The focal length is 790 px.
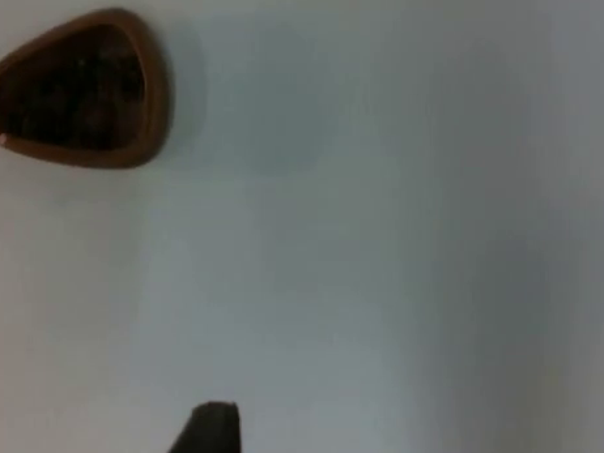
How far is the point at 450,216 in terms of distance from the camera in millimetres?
364

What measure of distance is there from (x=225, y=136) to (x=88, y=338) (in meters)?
0.118

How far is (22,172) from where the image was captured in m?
0.391

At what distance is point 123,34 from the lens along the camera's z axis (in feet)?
1.210

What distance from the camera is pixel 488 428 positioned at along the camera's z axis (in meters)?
0.356

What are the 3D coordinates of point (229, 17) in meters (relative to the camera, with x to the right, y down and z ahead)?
(-0.035, -0.100, 0.384)

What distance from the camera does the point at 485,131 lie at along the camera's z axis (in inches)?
14.37

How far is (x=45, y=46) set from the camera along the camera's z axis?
0.369m

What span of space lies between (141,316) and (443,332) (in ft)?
0.465

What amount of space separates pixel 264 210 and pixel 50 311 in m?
0.116

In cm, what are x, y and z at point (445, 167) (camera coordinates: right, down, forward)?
(6.5, -2.7, 36.6)

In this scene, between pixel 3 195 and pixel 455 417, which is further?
pixel 3 195

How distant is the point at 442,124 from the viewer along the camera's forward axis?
0.368 metres

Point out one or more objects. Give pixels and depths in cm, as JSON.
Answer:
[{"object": "cup", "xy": [79, 88], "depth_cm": 38.3}]

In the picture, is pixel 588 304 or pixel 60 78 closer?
pixel 588 304

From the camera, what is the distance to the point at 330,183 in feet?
1.220

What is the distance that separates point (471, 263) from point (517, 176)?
0.143ft
